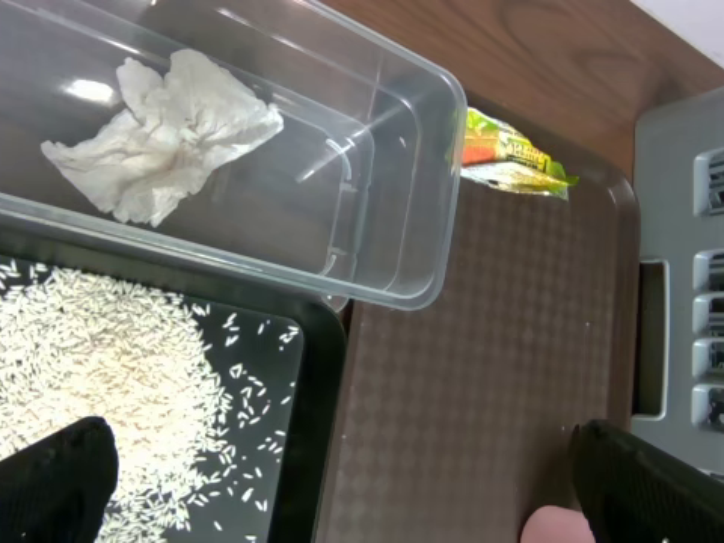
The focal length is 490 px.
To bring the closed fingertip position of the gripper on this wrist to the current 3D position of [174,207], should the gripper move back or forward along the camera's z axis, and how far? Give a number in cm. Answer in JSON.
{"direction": "forward", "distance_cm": 16.8}

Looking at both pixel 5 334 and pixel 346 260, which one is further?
pixel 346 260

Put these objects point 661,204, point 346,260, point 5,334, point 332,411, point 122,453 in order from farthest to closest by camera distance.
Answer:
1. point 661,204
2. point 346,260
3. point 332,411
4. point 122,453
5. point 5,334

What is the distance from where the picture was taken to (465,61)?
420mm

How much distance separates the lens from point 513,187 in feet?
1.377

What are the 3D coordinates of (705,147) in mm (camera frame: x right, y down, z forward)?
(326, -119, 476)

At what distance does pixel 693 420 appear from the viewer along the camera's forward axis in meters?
0.442

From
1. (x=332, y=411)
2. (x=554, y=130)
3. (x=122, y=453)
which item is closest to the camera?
(x=122, y=453)

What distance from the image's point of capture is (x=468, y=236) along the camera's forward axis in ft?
1.308

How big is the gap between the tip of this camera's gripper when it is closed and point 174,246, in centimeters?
13.1

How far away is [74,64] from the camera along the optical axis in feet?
0.872

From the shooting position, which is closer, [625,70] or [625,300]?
[625,300]

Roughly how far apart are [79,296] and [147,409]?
2.85 inches

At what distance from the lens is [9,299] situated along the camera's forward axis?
0.241 metres

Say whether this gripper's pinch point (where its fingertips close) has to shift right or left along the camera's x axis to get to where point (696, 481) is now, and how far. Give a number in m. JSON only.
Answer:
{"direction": "right", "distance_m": 0.051}

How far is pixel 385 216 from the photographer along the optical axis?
0.305m

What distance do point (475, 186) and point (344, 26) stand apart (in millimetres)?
203

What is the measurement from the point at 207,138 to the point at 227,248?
6.5 centimetres

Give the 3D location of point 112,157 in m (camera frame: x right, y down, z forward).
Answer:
(-0.132, -0.060, 0.252)

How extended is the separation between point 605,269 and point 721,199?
116 mm

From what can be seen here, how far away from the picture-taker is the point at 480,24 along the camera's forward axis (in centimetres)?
43.3

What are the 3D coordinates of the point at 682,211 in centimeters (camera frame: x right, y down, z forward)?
(30.9, -5.8, 48.2)

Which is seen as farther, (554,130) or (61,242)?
(554,130)

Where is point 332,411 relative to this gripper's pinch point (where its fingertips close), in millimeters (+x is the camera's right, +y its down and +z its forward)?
(-14, 53, 210)

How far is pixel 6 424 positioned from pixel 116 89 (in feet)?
0.620

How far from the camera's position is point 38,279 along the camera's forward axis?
0.815 ft

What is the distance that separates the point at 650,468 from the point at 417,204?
211mm
